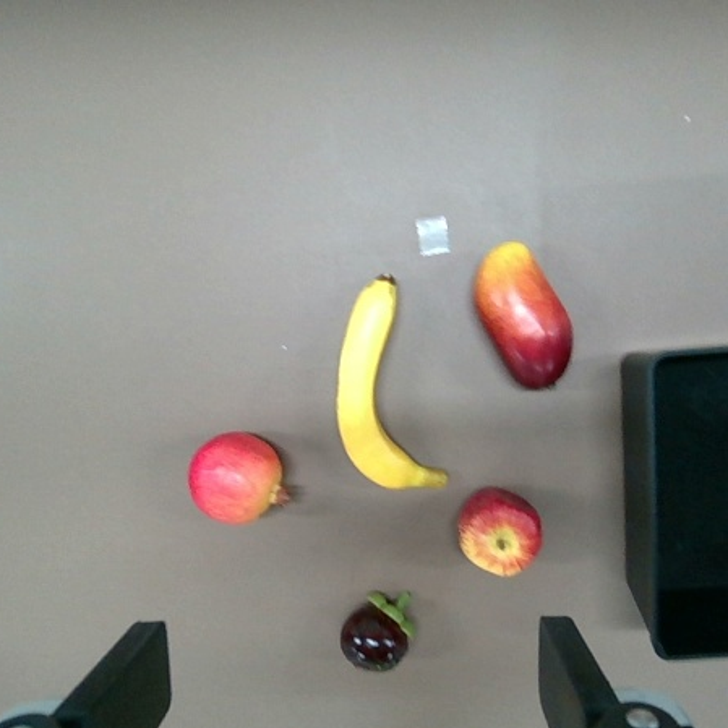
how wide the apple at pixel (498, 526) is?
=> It measures about 6.8cm.
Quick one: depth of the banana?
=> The camera is 53.5cm from the banana.
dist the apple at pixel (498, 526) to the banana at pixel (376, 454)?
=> My estimate is 11.7cm.
